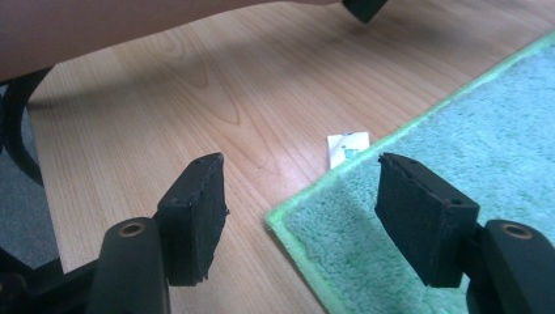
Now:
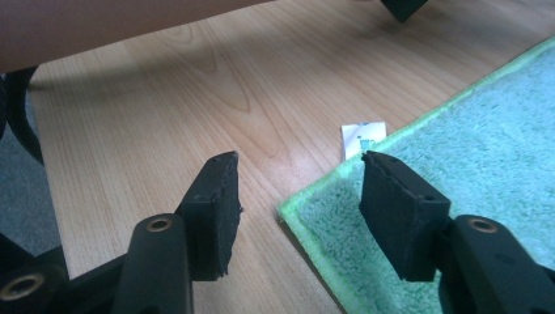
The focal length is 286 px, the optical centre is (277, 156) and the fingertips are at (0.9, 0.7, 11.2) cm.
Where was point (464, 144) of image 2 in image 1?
[441, 152]
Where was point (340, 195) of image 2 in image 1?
[325, 203]
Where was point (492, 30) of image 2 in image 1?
[460, 35]
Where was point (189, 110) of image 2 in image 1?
[181, 124]
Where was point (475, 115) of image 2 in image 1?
[453, 124]
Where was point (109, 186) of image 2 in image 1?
[105, 199]
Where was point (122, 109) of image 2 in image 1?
[117, 124]
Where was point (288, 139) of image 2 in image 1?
[276, 150]
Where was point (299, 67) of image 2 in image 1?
[286, 79]
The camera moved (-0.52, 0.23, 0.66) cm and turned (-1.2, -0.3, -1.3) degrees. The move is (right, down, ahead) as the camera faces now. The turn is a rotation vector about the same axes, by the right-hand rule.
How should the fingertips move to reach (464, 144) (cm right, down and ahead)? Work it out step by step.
Match in image 1: (441, 152)
Lens distortion: small
With the camera's turn undone = (441, 152) rotated by (1.2, 0.3, 1.3) degrees = (443, 150)
Shift in x = 443 − 464 = -21 px
Pixels from centre = 443 − 277 = 166 px
Depth = (focal length × move right − pixels from centre × move ahead) ÷ shift = (286 × (-0.52) − 166 × 0.66) ÷ (-21) = (-148.72 − 109.56) ÷ (-21) = -258.28 ÷ (-21) = 12.3 cm
Right of the camera = (x − centre x) × depth ÷ focal length = (464 − 277) × 12.3 ÷ 286 = 8.0 cm
Down from the camera = (y − centre y) × depth ÷ focal length = (144 − 156) × 12.3 ÷ 286 = -0.5 cm
From the fingertips = (right, down, depth) − fingertips = (8.0, -0.5, 12.3) − (0.9, 0.7, 11.2) = (7.1, -1.2, 1.1) cm
Would the fingertips close on that exact spot? no
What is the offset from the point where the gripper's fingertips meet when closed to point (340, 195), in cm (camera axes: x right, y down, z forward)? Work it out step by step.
Match in image 1: (325, 203)
Lens distortion: small
With the camera's turn undone = (325, 203) rotated by (1.2, 0.3, 1.3) degrees = (325, 198)
Shift in x = 325 − 340 = -15 px
Pixels from centre = 325 − 277 = 48 px
Depth = (focal length × move right − pixels from centre × move ahead) ÷ shift = (286 × (-0.52) − 48 × 0.66) ÷ (-15) = (-148.72 − 31.68) ÷ (-15) = -180.4 ÷ (-15) = 12.0 cm
Right of the camera = (x − centre x) × depth ÷ focal length = (340 − 277) × 12.0 ÷ 286 = 2.6 cm
Down from the camera = (y − centre y) × depth ÷ focal length = (195 − 156) × 12.0 ÷ 286 = 1.6 cm
From the fingertips = (right, down, depth) − fingertips = (2.6, 1.6, 12.0) − (0.9, 0.7, 11.2) = (1.7, 0.9, 0.8) cm
Would the fingertips close on that exact spot? maybe
